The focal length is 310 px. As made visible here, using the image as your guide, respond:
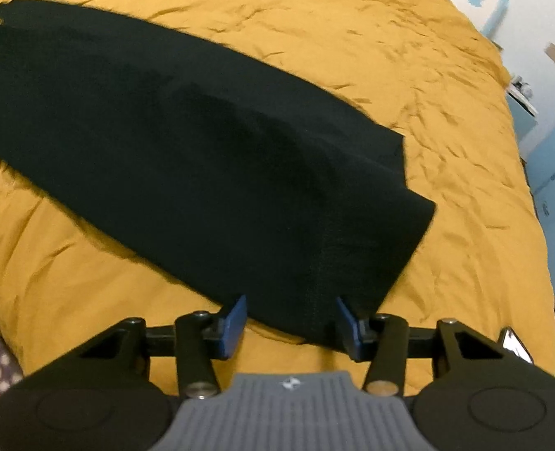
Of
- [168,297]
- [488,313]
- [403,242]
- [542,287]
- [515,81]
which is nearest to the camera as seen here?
[168,297]

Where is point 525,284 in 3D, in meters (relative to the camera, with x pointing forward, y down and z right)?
(0.273, 0.071, 0.292)

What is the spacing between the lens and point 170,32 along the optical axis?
0.377m

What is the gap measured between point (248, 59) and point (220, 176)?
258 millimetres

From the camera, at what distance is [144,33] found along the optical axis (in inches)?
14.17

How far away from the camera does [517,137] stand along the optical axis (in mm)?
1293

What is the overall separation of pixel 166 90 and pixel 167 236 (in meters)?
0.139

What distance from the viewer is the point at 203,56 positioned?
0.354 metres

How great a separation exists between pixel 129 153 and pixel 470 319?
0.306 metres

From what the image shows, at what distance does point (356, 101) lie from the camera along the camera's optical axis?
39.7 cm

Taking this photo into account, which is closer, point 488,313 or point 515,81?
point 488,313

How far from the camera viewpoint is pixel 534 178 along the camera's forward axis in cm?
152.3

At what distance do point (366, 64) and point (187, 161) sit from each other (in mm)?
424

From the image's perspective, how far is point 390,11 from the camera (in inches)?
35.25

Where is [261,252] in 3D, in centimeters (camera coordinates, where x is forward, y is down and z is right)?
(18.5, 1.6, -1.0)

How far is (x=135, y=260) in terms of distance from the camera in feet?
0.558

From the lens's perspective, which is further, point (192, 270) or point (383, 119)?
point (383, 119)
